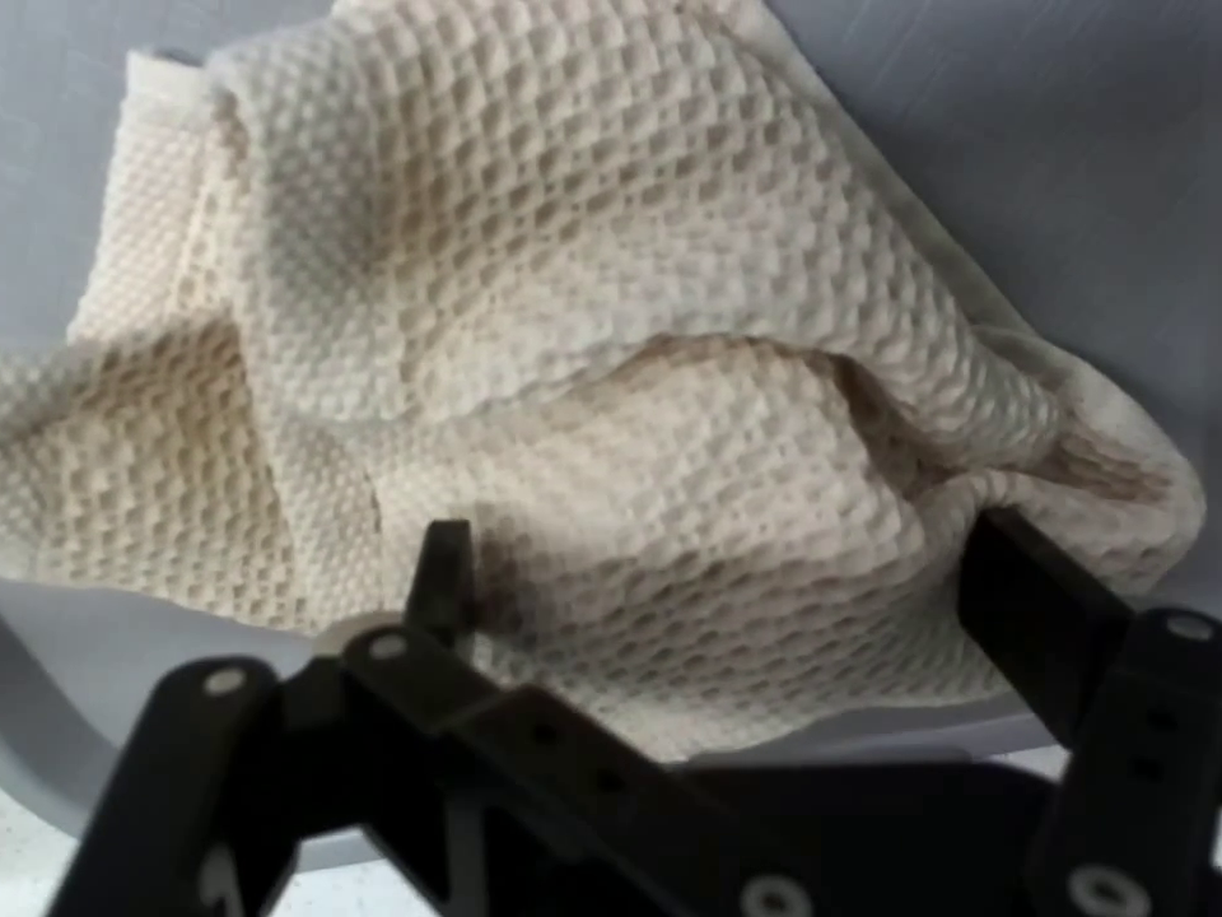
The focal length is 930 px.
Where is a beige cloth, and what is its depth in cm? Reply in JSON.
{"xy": [637, 319], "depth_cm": 13.5}
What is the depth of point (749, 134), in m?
0.134
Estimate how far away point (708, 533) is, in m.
0.139
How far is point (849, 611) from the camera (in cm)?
14.3
